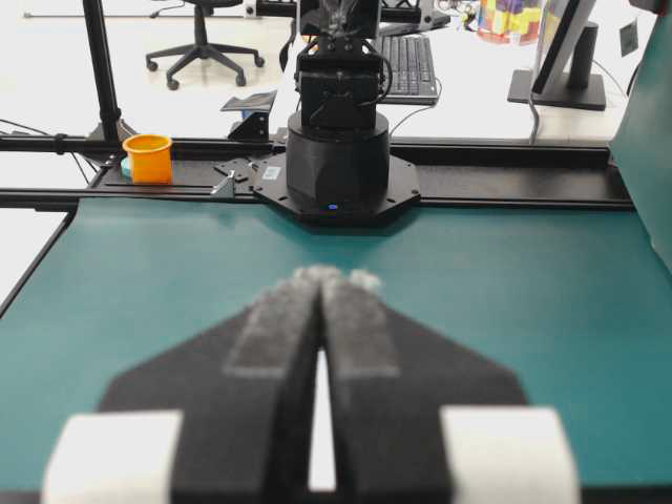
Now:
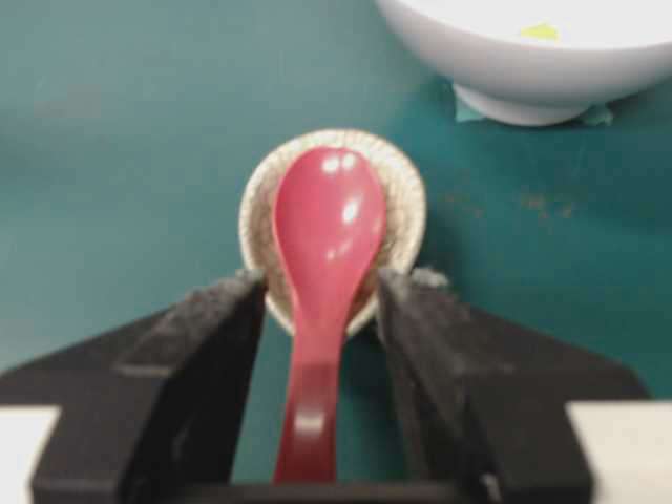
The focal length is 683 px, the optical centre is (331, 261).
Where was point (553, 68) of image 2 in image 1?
out of view
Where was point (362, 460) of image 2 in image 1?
out of view
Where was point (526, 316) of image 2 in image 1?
out of view
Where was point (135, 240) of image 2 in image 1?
out of view
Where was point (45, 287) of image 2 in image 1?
out of view
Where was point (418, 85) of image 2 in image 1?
out of view
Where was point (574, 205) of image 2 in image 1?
out of view
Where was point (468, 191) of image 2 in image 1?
out of view
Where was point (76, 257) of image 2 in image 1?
out of view
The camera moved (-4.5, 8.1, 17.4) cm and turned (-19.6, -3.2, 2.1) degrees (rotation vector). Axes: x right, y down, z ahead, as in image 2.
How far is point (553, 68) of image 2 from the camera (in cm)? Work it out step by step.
Same point in image 1: out of view, so can't triangulate
Estimated depth ≈ 22.1 cm
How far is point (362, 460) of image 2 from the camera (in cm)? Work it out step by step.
Same point in image 1: out of view, so can't triangulate
Estimated depth ≈ 21.2 cm
